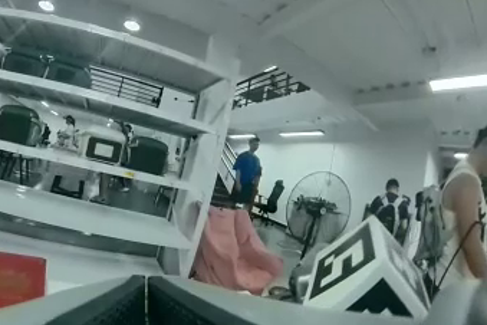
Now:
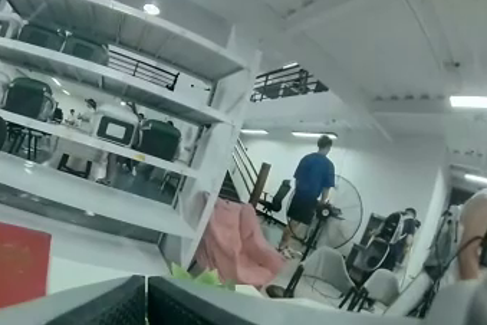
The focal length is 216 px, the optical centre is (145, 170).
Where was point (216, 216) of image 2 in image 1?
[210, 224]
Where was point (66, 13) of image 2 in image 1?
[48, 39]
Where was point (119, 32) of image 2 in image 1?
[101, 53]
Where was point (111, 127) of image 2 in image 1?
[99, 147]
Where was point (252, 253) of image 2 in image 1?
[250, 257]
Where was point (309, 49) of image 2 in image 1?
[287, 51]
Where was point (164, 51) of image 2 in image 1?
[145, 67]
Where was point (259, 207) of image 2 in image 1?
[255, 210]
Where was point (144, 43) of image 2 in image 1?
[125, 62]
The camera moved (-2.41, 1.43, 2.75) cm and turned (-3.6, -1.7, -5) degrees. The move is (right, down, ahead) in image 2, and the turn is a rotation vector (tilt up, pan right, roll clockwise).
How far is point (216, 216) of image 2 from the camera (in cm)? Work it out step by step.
Same point in image 1: (210, 224)
Lens distortion: small
Corrected for the turn = (210, 224) rotated by (3.6, 1.7, 5) degrees = (212, 216)
Shift in x = 212 − 216 = -4 px, too small to triangulate
Estimated depth ≈ 188.9 cm
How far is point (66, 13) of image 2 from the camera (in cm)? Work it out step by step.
Same point in image 1: (48, 39)
Lens distortion: too large to triangulate
Estimated depth ≈ 135.9 cm
